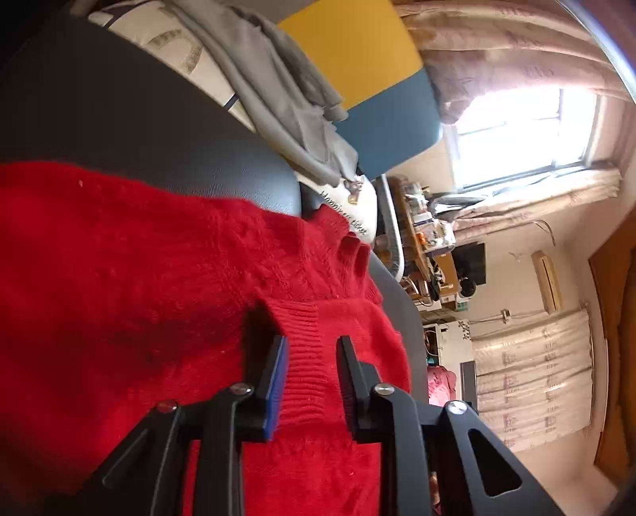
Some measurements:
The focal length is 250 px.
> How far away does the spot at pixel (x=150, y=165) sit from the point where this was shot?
12.8 centimetres
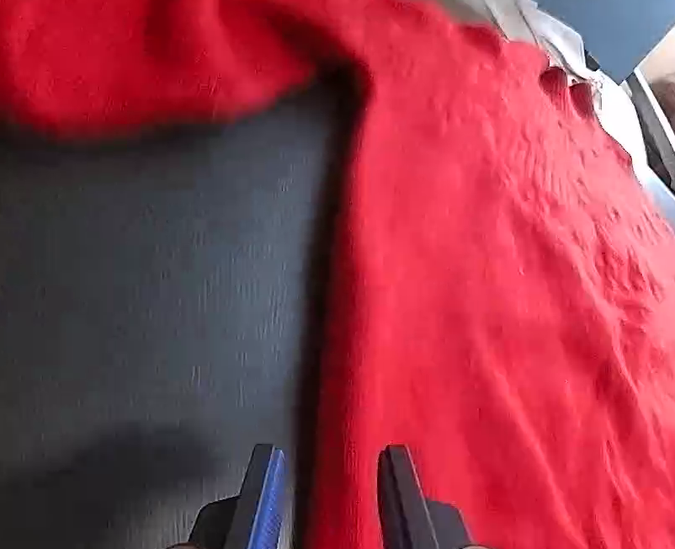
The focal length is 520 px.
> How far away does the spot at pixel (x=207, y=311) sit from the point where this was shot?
18.1 centimetres
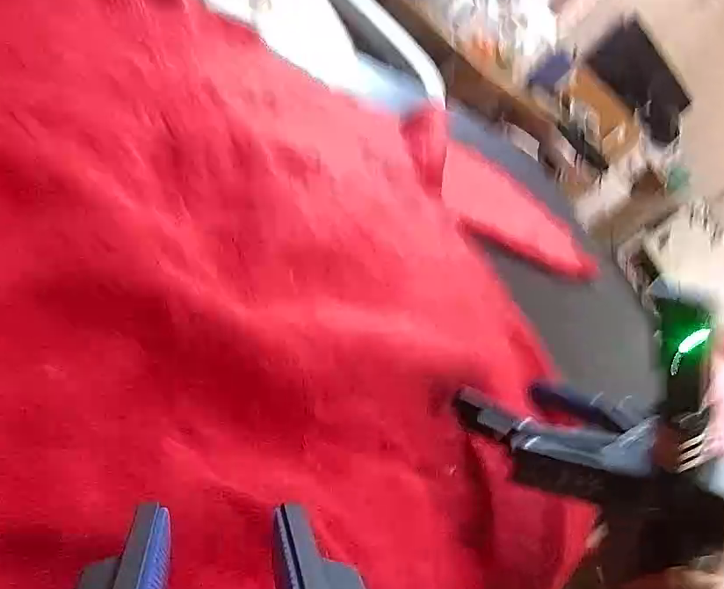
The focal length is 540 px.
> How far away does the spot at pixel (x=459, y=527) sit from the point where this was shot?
23.7 centimetres
